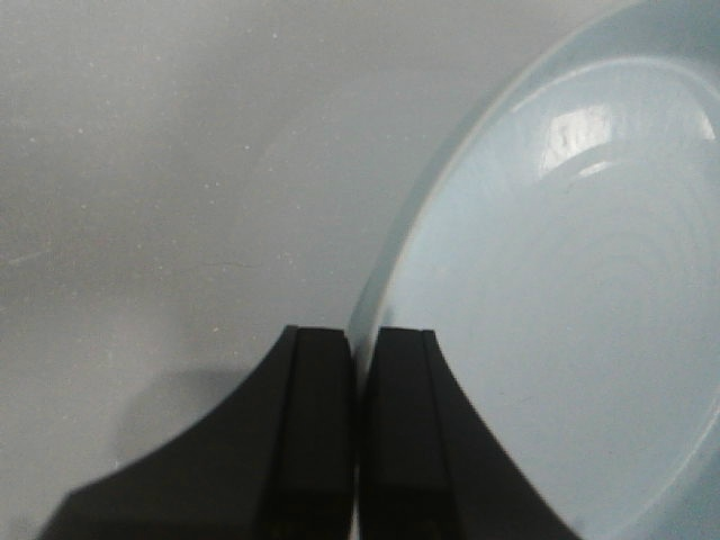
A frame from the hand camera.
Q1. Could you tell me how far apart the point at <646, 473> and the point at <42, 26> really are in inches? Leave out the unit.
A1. 8.6

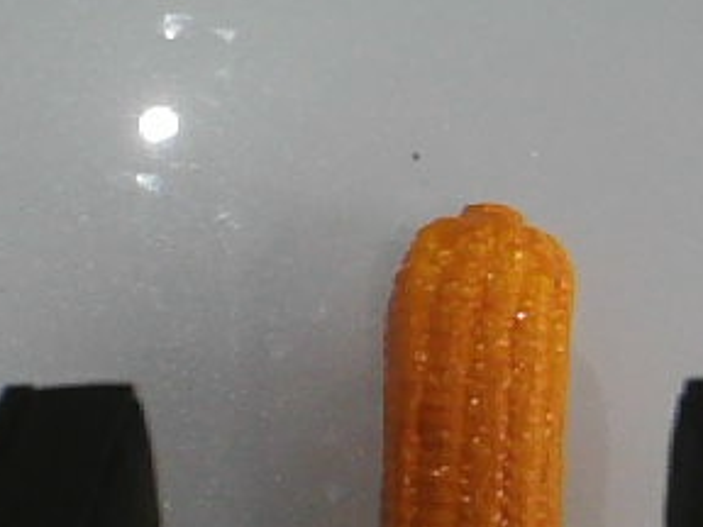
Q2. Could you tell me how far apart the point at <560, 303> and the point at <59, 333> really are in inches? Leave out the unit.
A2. 5.4

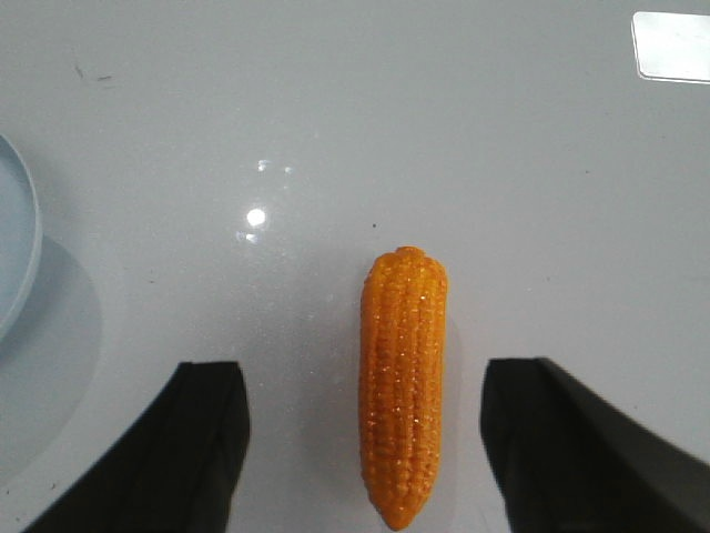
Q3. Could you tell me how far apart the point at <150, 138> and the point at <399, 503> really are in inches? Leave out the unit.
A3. 11.2

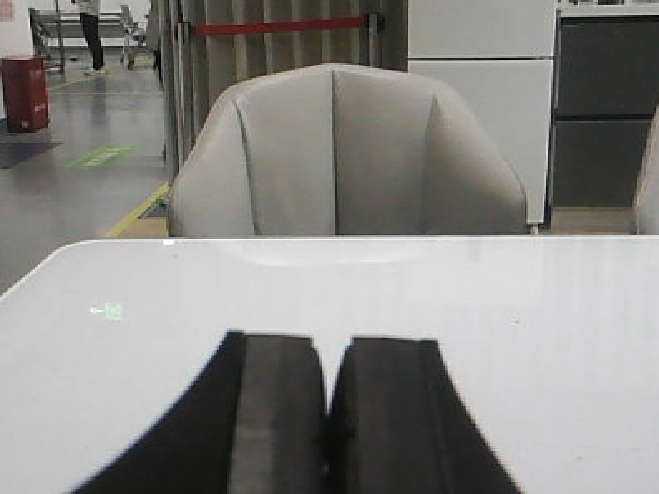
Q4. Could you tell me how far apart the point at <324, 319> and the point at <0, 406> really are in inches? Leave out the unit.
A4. 10.4

